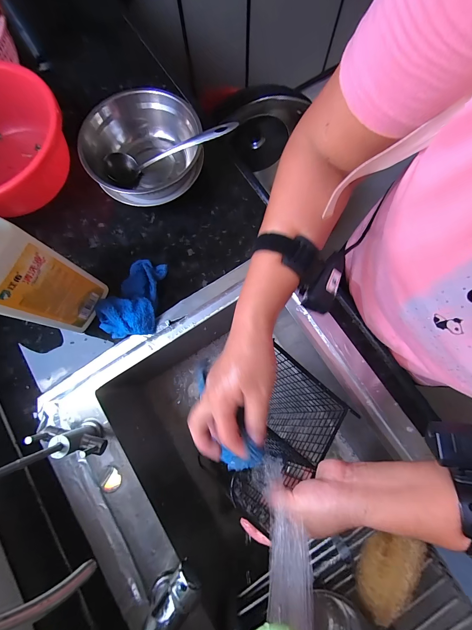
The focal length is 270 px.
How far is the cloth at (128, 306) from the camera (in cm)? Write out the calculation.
Endpoints: (140, 259), (140, 335)
Physical size: about 12.9 cm
Size in pixels = 335 - 259 = 76 px
Depth = focal length * physical size / size in pixels = 270 * 12.9 / 76 = 45.8 cm
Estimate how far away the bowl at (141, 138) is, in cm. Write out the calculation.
Endpoints: (77, 149), (204, 150)
Physical size: about 22.8 cm
Size in pixels = sqrt((204 - 77)^2 + (150 - 149)^2) = 127 px
Depth = focal length * physical size / size in pixels = 270 * 22.8 / 127 = 48.5 cm
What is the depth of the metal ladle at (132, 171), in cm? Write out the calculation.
Endpoints: (103, 161), (238, 126)
Physical size: about 24.5 cm
Size in pixels = sqrt((238 - 103)^2 + (161 - 126)^2) = 139 px
Depth = focal length * physical size / size in pixels = 270 * 24.5 / 139 = 47.6 cm
